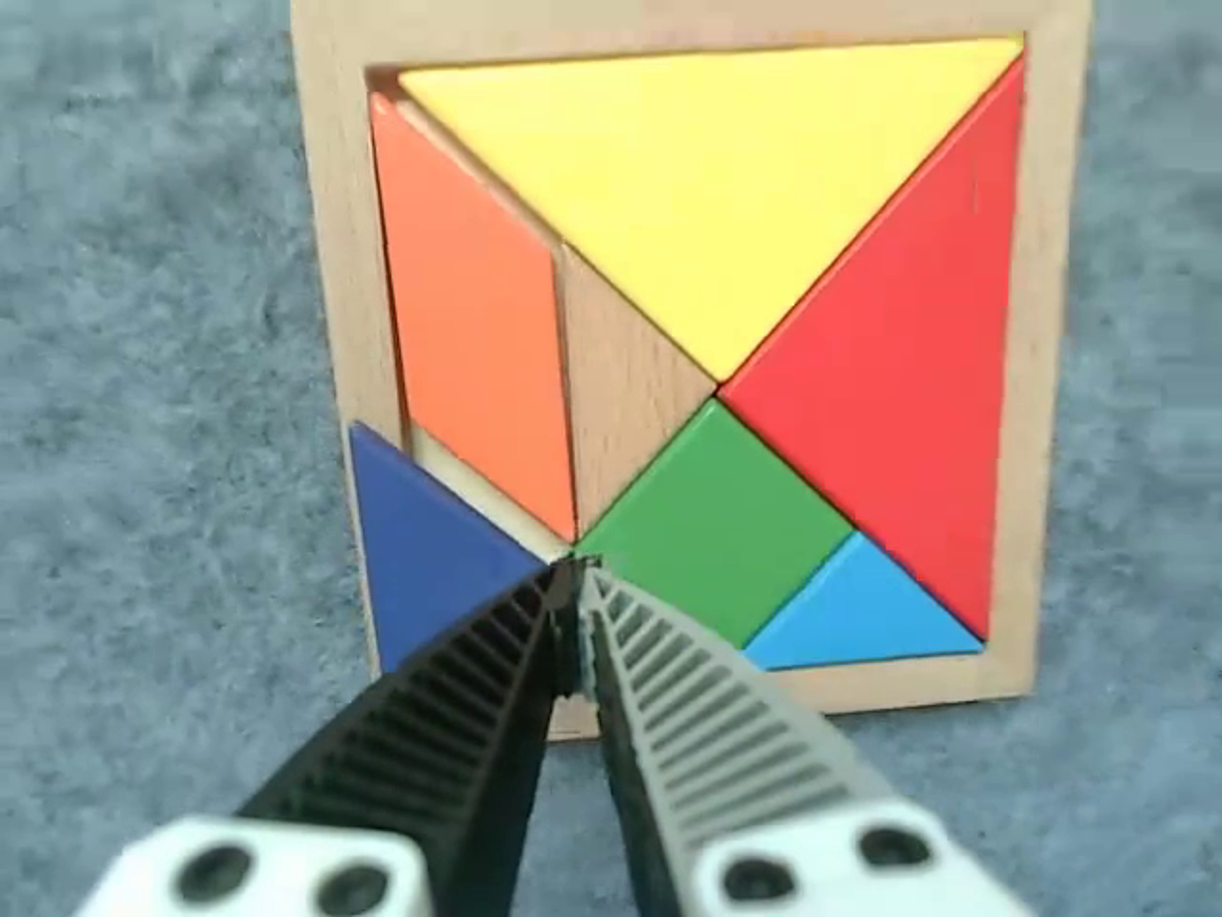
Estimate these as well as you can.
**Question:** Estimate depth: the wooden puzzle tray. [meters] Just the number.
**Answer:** 0.139

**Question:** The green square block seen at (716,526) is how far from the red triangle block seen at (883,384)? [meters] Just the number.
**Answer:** 0.036

